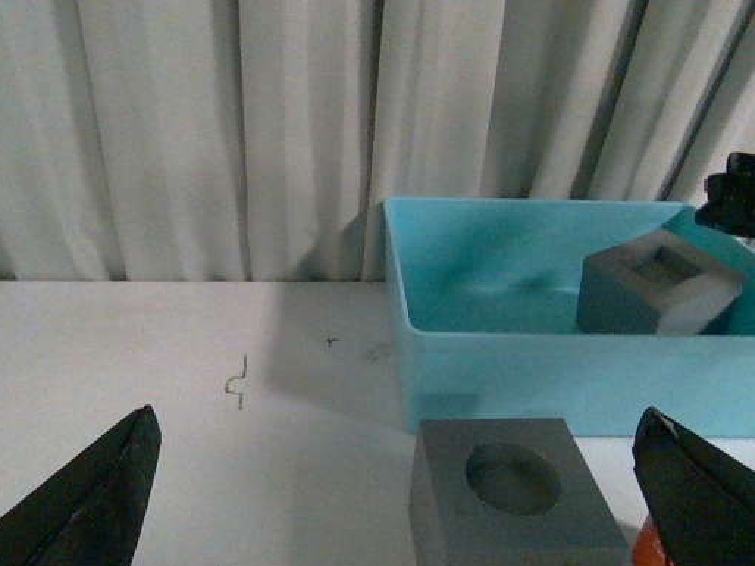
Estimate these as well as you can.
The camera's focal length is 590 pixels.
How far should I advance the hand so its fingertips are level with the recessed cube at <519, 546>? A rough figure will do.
10 cm
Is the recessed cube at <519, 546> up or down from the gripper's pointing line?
down
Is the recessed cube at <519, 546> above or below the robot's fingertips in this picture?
below
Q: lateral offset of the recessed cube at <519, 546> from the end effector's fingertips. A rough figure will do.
right: 8 cm
